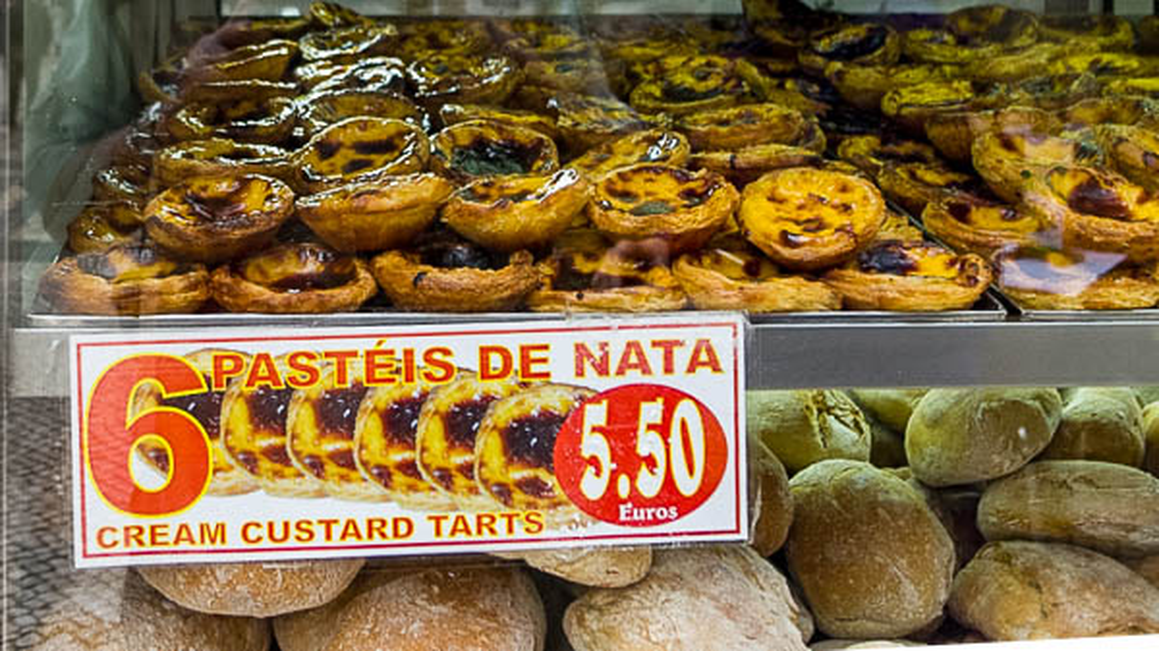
Say how far the golden pastry @ <454, 277> is from the price tag sticker @ <408, 441>. Answer in millimeters. Digits only. 76
For the log: distance between the custard tart @ <746, 281> and the bread roll @ <254, 586> (millimeters)? Digits only. 267
How much distance separates the camera from the golden pastry @ <454, 277> (millimeters)? Digits only. 777
What is the depth value of the price tag sticker @ <408, 441> (millimeters)? Digits only. 763
What's the length of the vector from the point at <420, 248> to the point at <532, 377> (millimeters)? Digits only. 92
From the point at <91, 518>, how far is the point at <1125, 261> (millimeters)? Digits only. 485
Report the depth value at the bread roll @ <254, 586>. Answer in millimeters. Digits only. 802
